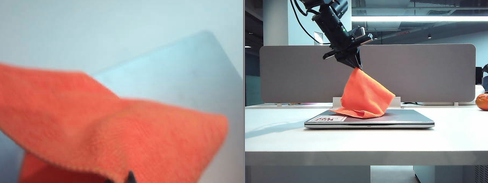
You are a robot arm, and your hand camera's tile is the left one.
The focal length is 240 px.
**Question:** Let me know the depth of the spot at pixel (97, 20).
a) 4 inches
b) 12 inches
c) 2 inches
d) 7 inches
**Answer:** b

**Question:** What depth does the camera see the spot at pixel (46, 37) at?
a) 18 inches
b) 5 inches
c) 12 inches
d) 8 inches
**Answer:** c

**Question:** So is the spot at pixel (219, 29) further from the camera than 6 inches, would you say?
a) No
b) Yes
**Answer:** b

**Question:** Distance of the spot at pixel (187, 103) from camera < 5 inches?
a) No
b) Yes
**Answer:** a

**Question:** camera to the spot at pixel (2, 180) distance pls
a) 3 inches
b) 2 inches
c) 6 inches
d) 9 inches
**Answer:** d

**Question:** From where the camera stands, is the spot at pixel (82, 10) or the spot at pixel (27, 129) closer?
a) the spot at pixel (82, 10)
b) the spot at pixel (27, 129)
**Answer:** b

